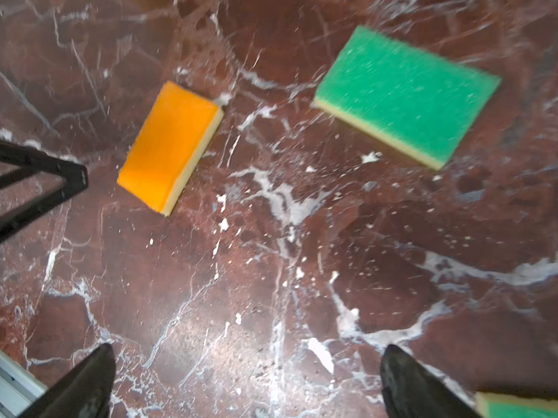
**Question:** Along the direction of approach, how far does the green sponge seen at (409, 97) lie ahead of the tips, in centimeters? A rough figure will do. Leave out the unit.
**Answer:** 16

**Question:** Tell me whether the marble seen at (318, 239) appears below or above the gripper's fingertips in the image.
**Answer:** above

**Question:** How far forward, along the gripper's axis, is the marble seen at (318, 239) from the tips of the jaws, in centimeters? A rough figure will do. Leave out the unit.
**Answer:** 13

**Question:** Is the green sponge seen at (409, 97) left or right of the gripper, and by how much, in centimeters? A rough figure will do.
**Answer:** 13 to the right

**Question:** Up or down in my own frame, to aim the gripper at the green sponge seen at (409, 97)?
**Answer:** up

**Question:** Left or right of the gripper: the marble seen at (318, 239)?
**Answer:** right

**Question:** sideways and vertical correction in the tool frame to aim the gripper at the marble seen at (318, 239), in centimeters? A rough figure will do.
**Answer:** 6 to the right, 4 down

